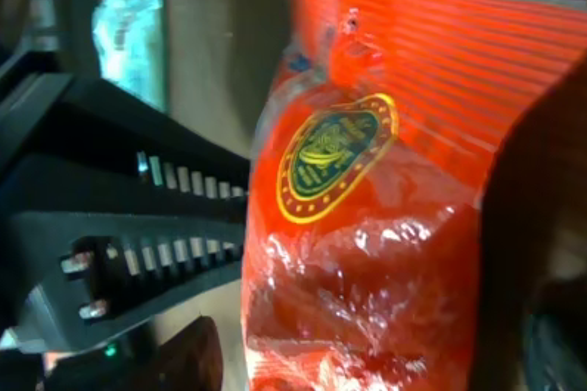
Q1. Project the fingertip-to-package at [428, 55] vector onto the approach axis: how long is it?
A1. 1.6 cm

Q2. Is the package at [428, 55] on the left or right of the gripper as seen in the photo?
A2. right

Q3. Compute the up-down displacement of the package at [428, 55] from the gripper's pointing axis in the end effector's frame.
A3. up 5.5 cm

